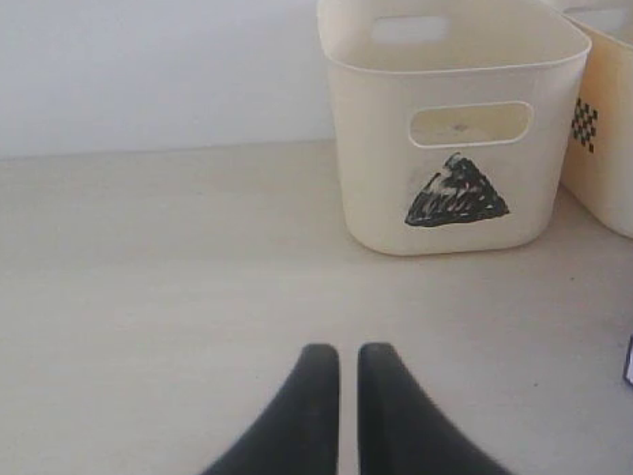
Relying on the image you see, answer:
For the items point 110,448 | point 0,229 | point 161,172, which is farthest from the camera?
point 161,172

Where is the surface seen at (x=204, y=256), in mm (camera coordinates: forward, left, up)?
(509, 84, -14)

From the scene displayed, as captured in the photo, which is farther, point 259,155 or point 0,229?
point 259,155

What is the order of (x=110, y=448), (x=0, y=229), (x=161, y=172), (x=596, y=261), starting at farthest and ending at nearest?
(x=161, y=172) → (x=0, y=229) → (x=596, y=261) → (x=110, y=448)

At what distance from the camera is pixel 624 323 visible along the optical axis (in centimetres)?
41.9

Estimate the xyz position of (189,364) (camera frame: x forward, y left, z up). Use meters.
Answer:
(0.409, 0.076, -0.076)

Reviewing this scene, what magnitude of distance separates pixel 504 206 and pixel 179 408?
9.93 inches

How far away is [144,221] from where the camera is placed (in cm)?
55.7

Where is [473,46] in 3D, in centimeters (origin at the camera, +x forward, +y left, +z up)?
(61.5, -14.5, 17.6)

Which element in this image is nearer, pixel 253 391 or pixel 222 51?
pixel 253 391

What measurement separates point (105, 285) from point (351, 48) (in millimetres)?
306

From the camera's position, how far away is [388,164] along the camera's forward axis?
436mm

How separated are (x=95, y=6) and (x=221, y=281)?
0.294 meters

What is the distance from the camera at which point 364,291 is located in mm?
461

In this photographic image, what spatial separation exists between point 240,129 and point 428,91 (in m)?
0.309

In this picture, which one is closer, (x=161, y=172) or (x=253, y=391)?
(x=253, y=391)

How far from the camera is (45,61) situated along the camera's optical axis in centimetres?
63.1

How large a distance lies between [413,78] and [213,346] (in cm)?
20.4

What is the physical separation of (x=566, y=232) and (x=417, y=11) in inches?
9.70

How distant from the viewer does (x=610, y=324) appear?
1.372 feet

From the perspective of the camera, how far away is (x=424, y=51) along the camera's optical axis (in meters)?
0.635

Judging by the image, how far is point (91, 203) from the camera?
1.930 ft

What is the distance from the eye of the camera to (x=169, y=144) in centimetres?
68.1
